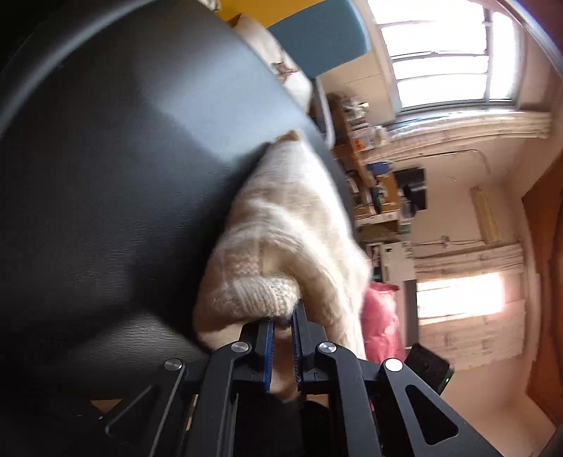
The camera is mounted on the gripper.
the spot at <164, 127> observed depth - 0.16 m.
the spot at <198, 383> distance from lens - 0.06 m.
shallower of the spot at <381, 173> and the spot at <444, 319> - The spot at <381, 173>.
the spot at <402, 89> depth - 1.12 m.
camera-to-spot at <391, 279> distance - 2.68 m.
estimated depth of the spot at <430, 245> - 2.58 m.
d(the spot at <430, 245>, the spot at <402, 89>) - 2.24 m.
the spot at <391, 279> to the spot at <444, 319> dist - 1.06 m.
